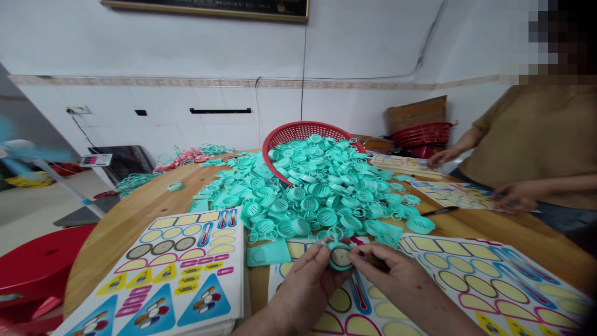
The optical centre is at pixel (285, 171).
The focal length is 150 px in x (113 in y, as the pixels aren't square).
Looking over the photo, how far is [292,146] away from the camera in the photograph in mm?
548

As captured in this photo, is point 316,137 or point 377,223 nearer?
point 377,223

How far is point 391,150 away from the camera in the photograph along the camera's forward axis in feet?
5.823

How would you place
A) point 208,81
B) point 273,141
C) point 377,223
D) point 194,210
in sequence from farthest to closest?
point 208,81, point 273,141, point 194,210, point 377,223

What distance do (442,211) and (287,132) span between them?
1.996 ft

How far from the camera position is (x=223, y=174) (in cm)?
65.9

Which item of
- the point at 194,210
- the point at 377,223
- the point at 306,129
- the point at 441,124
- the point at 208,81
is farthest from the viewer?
the point at 441,124

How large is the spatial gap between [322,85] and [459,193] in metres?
1.507

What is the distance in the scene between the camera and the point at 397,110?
55.20 inches

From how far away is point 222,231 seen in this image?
32.6 cm

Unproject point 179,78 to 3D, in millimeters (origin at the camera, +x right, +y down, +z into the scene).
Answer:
(-888, -1043, 1229)

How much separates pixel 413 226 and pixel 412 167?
1.684 feet

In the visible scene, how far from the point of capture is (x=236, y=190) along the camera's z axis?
0.516 metres

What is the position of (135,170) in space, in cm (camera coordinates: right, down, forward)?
(-161.3, -1.7, 157.5)

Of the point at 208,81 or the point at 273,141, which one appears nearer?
the point at 273,141

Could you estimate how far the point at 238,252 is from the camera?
10.95 inches

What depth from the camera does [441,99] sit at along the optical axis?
51.54 inches

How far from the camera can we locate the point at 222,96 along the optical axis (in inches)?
51.78

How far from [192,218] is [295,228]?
10.31 inches

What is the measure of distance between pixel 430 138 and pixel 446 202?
4.666ft

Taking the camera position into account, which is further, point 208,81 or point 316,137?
point 208,81

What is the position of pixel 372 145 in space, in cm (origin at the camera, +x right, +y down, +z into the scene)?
(86.4, -34.3, 144.6)

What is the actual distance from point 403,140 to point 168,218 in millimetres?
2078
